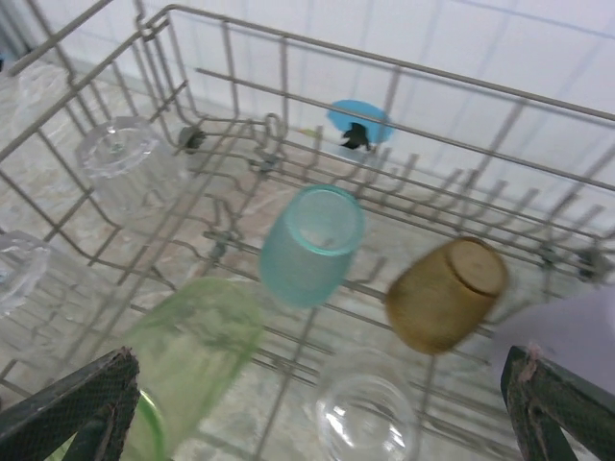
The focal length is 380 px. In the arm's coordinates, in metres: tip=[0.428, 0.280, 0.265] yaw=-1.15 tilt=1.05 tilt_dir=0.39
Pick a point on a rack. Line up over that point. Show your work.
Rack: pixel (403, 66)
Where the gripper would land: (304, 447)
Gap right in the image ≈ 0.094 m
Gap up in the image ≈ 0.333 m
Image right, in the arm's axes = (cos(yaw), sin(yaw)) = (cos(-1.15), sin(-1.15)) = (0.408, -0.913)
Image up, in the arm's axes = (-sin(yaw), cos(yaw)) = (0.913, 0.408)
Move = gap right · image right + gap up · image up = 0.094 · (0.408, -0.913) + 0.333 · (0.913, 0.408) = (0.342, 0.050) m
Goal = tip + move = (0.428, 0.280) + (0.342, 0.050) = (0.770, 0.330) m
Distance to move = √(0.342² + 0.050²) = 0.346 m
Lined up before the move (within 0.02 m)? 0.346 ≥ 0.02, so no
